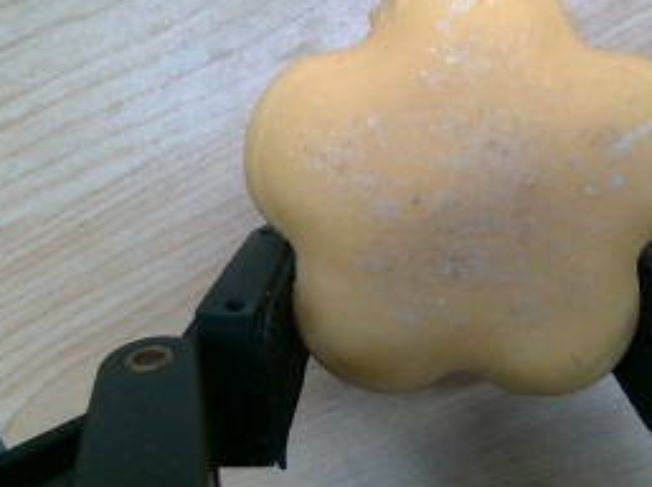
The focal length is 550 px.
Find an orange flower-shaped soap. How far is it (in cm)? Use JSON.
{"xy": [475, 153], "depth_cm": 6.8}
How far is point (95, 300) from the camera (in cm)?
12.8
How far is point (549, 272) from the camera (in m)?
0.07
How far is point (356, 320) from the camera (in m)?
0.07
